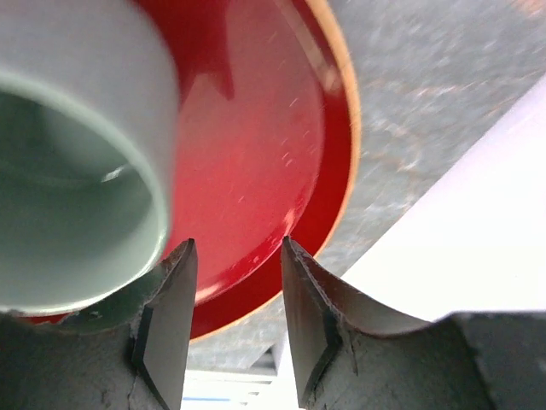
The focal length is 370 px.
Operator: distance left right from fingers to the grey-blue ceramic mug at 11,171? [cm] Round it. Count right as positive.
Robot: -11
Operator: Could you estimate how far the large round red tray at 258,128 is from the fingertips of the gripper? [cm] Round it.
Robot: 8
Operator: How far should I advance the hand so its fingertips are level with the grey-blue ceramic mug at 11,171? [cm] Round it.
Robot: 4
